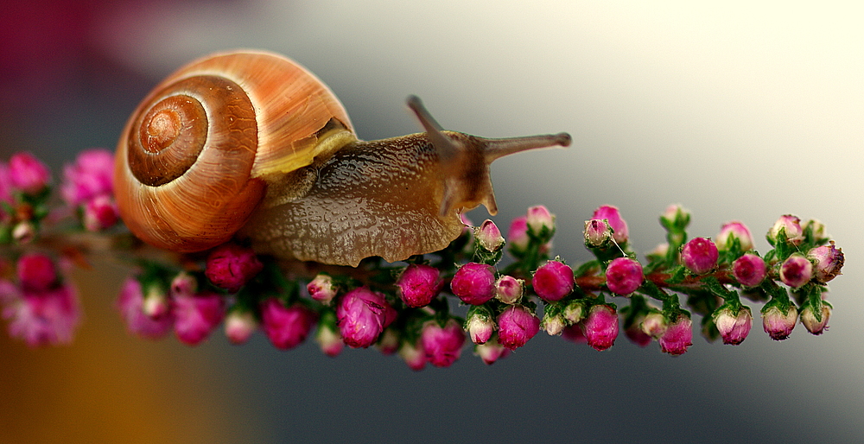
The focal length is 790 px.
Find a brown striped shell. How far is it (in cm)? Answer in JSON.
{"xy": [219, 145], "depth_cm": 6.0}
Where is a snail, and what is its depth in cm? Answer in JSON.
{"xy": [294, 168], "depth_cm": 6.3}
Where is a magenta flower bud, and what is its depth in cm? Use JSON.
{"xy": [363, 317], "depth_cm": 6.1}
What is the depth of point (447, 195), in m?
0.061
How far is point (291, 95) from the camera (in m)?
0.063
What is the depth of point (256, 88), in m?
0.063
